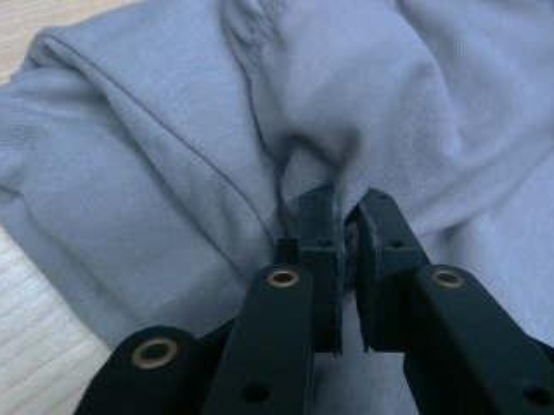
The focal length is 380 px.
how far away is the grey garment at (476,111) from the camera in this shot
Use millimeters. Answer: Around 103 mm.
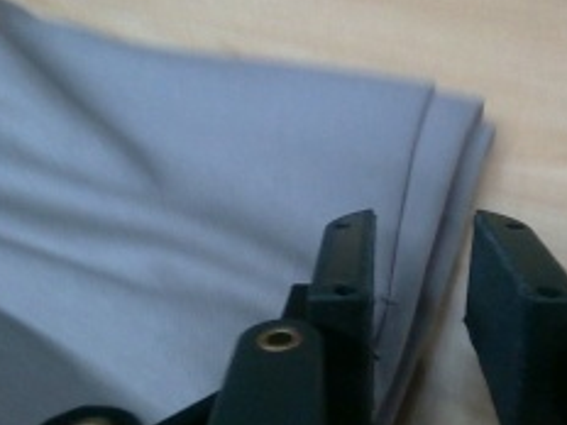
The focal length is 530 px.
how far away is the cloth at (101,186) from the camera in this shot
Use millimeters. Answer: Around 181 mm.
